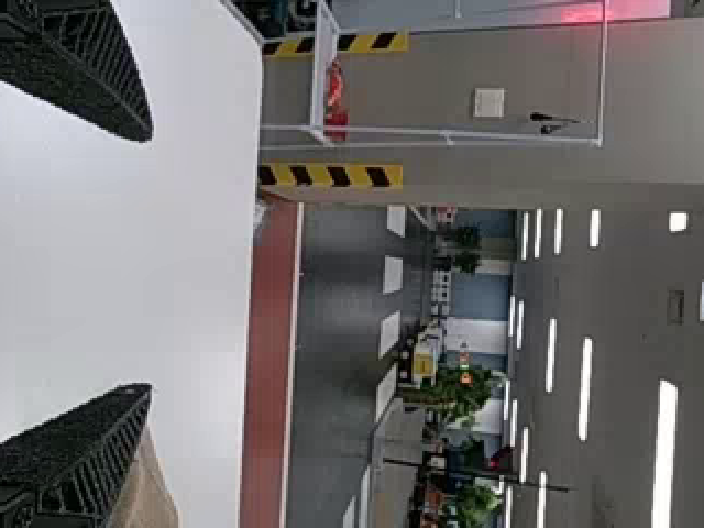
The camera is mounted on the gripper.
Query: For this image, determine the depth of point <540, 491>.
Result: about 8.23 m
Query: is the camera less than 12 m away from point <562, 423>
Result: yes
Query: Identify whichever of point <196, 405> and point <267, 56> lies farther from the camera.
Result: point <267, 56>
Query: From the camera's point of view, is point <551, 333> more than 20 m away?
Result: no
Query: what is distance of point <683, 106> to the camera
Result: about 1.94 m
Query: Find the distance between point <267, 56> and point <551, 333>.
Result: about 7.91 m
